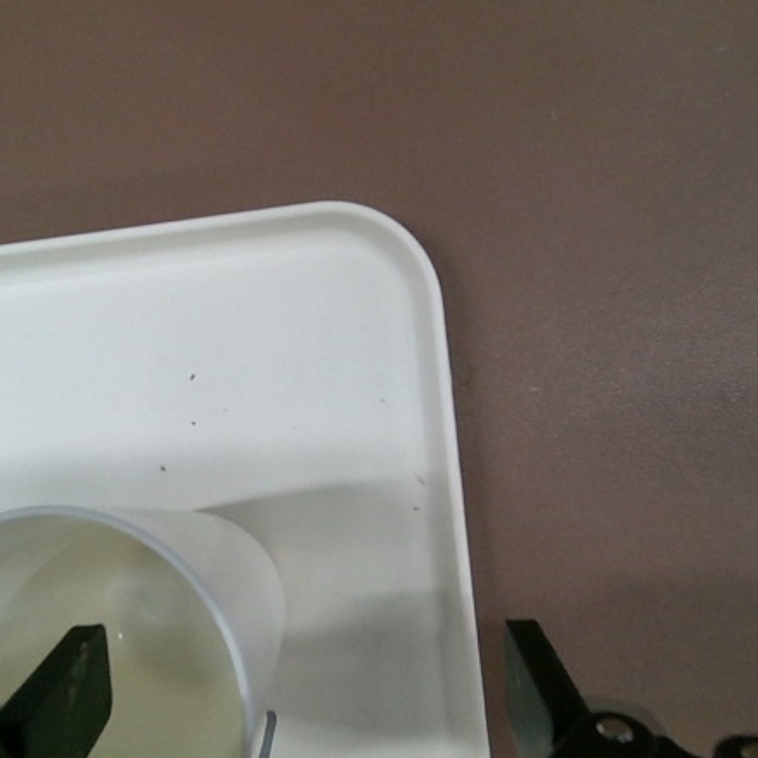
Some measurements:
How far away along the pointing direction is the tray at (x=244, y=369) from the gripper fingertips (centimeters)?

5

Exercise: find the lateral displacement from the fingertips to the tray at (x=244, y=369). In centimeters, please.

left 2

What forward advance puts the fingertips level with the cup at (x=201, y=637) (centimeters)?

4

Would the tool's pointing direction hit within 2 centimeters of the cup at (x=201, y=637)? Reply YES or NO.

NO

